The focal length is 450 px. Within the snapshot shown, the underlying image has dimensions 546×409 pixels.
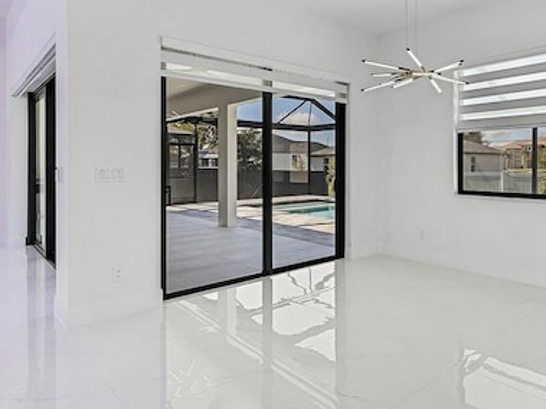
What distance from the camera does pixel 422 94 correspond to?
525 centimetres

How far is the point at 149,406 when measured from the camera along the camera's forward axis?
245 centimetres

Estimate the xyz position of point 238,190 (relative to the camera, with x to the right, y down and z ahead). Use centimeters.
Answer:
(-36, -16, 497)

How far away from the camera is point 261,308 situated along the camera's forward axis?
395 centimetres

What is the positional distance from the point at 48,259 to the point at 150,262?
246 cm

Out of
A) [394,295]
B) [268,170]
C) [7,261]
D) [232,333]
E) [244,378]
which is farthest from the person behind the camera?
[7,261]

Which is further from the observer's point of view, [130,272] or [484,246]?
[484,246]

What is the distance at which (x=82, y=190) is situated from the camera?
364cm

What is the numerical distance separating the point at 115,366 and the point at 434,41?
4597mm

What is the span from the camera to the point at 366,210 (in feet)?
19.0

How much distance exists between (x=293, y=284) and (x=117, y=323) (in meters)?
1.70

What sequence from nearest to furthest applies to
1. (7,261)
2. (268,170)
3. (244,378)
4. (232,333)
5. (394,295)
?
(244,378)
(232,333)
(394,295)
(268,170)
(7,261)

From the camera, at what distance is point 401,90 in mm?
5507

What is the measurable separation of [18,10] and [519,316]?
21.8 ft

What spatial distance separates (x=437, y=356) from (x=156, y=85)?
306 centimetres

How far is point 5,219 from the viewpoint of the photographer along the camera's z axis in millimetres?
7234

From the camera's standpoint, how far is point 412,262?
539 centimetres

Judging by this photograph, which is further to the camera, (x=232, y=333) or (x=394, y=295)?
(x=394, y=295)

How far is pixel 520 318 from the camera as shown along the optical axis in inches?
135

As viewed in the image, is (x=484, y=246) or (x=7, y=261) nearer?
(x=484, y=246)

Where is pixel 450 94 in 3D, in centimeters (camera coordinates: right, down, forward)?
(205, -127, 492)

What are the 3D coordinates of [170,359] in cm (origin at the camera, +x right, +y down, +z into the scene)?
(-62, 96, 302)

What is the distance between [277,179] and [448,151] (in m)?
2.01
